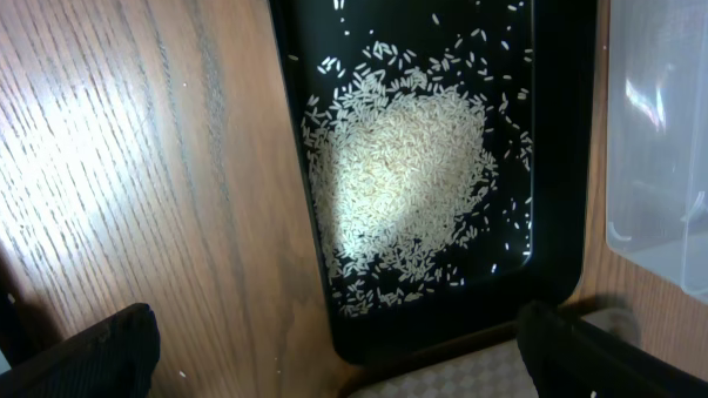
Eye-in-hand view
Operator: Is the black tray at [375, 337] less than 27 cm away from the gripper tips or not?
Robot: Yes
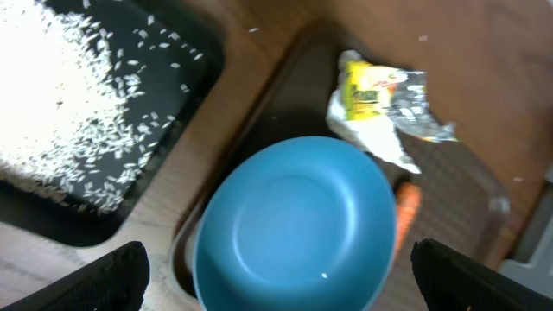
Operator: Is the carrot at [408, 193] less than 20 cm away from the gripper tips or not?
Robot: No
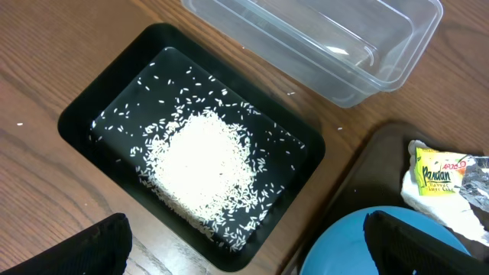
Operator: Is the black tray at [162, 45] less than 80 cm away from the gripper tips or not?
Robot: Yes
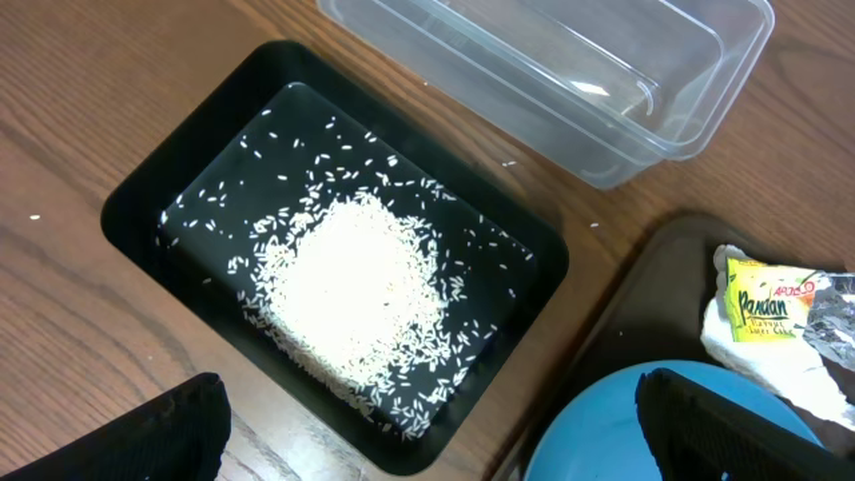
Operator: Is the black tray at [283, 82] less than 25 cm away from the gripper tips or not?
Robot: No
